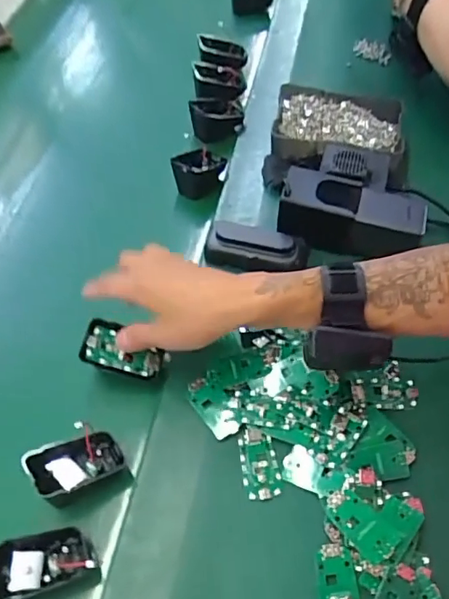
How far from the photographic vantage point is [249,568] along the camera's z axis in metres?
0.383

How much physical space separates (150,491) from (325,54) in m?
0.929

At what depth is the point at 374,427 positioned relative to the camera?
0.431 meters

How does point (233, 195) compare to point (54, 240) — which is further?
point (54, 240)

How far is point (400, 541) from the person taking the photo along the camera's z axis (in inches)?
13.93

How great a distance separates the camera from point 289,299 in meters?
0.411

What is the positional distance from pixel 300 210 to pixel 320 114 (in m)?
0.215

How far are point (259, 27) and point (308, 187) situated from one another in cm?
54.5

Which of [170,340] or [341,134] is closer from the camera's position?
[170,340]

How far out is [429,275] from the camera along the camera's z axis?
1.317 ft

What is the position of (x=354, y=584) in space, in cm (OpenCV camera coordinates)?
(9.8, 21.7, 34.6)

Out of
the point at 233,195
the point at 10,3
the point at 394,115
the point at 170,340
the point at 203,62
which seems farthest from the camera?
the point at 10,3

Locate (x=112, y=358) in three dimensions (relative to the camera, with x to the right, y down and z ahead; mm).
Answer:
(-98, 58, 487)

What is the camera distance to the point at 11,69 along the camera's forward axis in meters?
0.957

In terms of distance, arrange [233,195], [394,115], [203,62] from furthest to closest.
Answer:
[203,62], [394,115], [233,195]

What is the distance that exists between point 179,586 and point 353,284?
10.81 inches

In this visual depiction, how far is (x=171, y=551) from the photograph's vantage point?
1.260 feet

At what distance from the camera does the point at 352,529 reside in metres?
0.366

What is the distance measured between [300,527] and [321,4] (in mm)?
943

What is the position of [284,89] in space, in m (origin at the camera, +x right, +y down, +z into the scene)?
(0.084, -0.257, 0.716)

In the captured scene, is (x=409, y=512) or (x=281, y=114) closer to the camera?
(x=409, y=512)

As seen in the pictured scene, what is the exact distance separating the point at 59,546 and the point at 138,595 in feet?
0.234

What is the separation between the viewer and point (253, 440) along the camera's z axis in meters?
0.436
